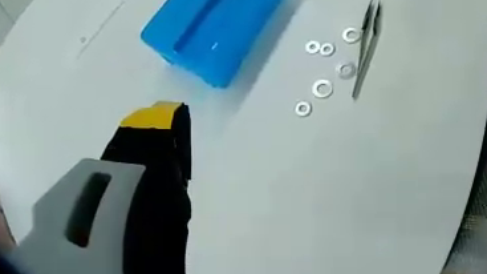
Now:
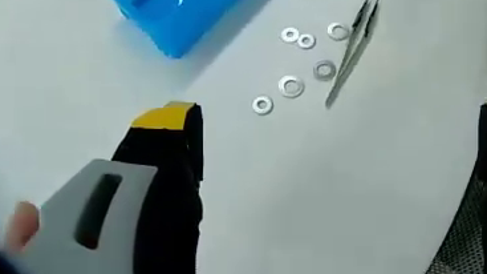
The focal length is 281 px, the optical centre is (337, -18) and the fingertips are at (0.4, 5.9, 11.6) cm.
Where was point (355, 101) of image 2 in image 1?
[377, 91]
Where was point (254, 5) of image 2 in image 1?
[277, 29]
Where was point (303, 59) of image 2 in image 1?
[327, 64]
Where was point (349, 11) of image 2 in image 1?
[357, 16]
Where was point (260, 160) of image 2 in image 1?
[308, 153]
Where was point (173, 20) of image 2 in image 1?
[214, 56]
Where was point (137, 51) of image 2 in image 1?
[186, 90]
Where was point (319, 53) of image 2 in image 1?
[339, 57]
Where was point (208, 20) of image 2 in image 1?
[243, 49]
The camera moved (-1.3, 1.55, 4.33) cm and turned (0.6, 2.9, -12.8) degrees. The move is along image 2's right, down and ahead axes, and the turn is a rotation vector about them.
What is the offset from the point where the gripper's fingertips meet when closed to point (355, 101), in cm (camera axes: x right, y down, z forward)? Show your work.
Same point in image 1: (377, 91)
Lens distortion: small
Corrected for the turn = (377, 91) rotated by (-0.6, -2.9, 12.8) degrees = (337, 99)
Parallax in x = 337 − 355 = -18 px
Pixels from centre = 337 − 337 = 0 px
Depth = (focal length × move right − pixels from centre × move ahead) / parallax = (281 × (-1.3) − 0 × 4.33) / (-18) = (-365.3 − 0) / (-18) = -365.3 / (-18) = 20.3 cm
Right of the camera ≈ 1.4 cm
Down from the camera ≈ 9.2 cm
From the fingertips = (right, down, depth) − fingertips = (1.4, 9.2, 20.3) − (0.4, 5.9, 11.6) = (1.0, 3.3, 8.7) cm
Between the fingers? no
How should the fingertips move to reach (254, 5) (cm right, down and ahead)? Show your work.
Same point in image 1: (277, 29)
Lens distortion: small
Corrected for the turn = (277, 29) rotated by (-0.6, -2.9, 12.8) degrees = (253, 16)
Parallax in y = 16 − 5 = 11 px
Pixels from centre = 16 − (-18) = 34 px
Depth = (focal length × move down − pixels from centre × move ahead) / parallax = (281 × 1.55 − 34 × 4.33) / 11 = (435.55 − 147.22) / 11 = 288.33 / 11 = 26.2 cm
Right of the camera ≈ -8.1 cm
Down from the camera ≈ 2.3 cm
From the fingertips = (right, down, depth) − fingertips = (-8.1, 2.3, 26.2) − (0.4, 5.9, 11.6) = (-8.5, -3.6, 14.6) cm
Between the fingers? no
